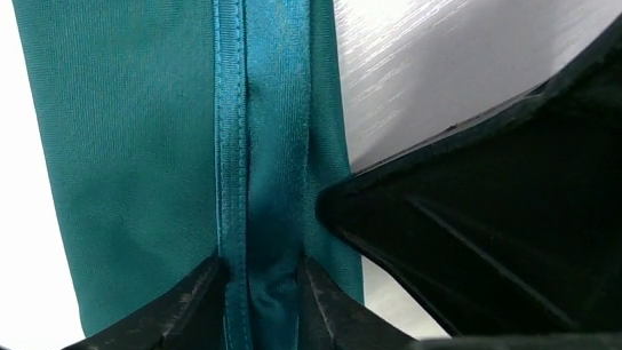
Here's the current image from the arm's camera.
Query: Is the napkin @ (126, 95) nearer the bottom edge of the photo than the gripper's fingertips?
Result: No.
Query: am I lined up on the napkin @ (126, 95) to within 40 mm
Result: no
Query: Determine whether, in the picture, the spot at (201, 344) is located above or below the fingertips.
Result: The spot at (201, 344) appears below the fingertips in the picture.
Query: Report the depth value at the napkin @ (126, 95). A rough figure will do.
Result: Roughly 131 mm from the viewpoint.
